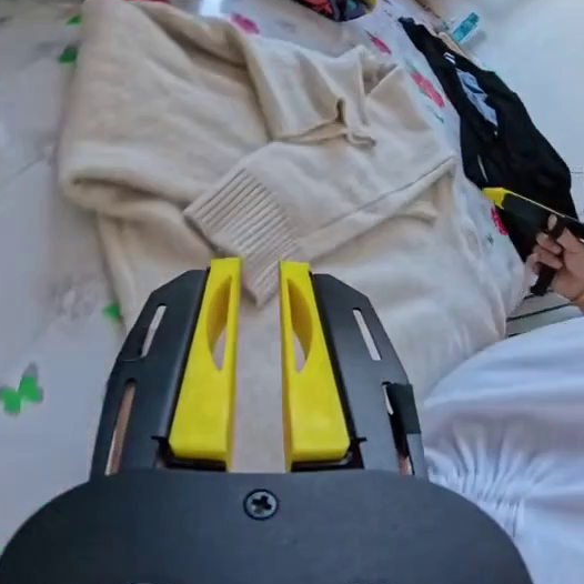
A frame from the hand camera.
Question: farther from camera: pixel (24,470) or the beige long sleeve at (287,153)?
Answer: Farther: the beige long sleeve at (287,153)

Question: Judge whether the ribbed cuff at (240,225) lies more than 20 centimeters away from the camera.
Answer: yes

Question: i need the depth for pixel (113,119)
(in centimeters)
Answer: About 21.1 centimeters from the camera.

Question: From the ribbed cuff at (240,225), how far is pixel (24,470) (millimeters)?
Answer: Approximately 256 millimeters.

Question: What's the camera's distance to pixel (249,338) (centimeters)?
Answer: Close to 27.2 centimeters.

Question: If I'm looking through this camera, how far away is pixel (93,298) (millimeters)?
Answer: The depth is 210 millimeters.

